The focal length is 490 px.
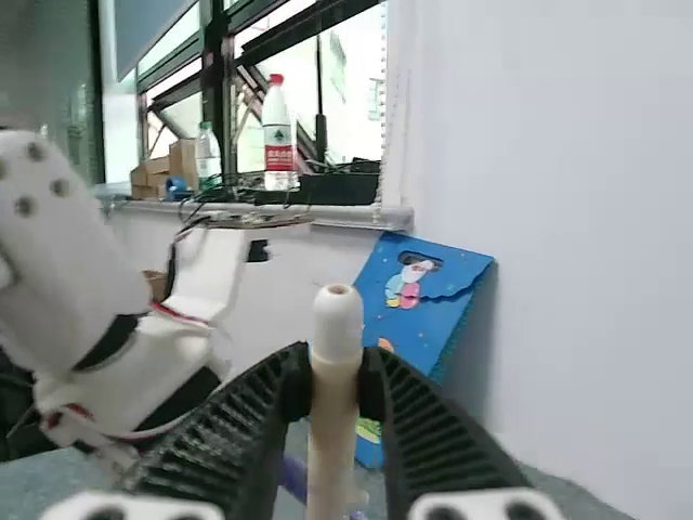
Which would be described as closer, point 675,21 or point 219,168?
point 675,21

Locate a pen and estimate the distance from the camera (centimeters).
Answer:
(334, 337), 11.9 centimeters

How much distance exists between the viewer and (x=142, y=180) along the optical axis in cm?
164.4

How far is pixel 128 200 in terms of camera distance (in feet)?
5.771

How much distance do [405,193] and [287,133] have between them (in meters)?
0.350

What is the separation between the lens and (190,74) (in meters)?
1.516

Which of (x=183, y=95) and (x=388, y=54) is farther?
(x=183, y=95)

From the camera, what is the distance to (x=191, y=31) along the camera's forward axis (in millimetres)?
1475

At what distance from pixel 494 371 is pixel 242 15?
1.070 m

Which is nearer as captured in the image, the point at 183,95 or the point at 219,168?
the point at 219,168

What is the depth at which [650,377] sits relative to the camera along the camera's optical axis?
423 millimetres

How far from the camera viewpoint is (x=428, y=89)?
2.014 feet

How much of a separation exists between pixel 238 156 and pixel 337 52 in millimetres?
475

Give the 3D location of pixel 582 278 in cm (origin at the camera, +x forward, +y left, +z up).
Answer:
(46.8, -21.5, -1.8)

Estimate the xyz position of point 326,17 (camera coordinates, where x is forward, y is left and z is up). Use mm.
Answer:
(942, 58, 466)

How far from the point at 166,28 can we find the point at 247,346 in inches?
42.68

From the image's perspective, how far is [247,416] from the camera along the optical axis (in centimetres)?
9.9

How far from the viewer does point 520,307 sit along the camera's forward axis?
52.2 centimetres
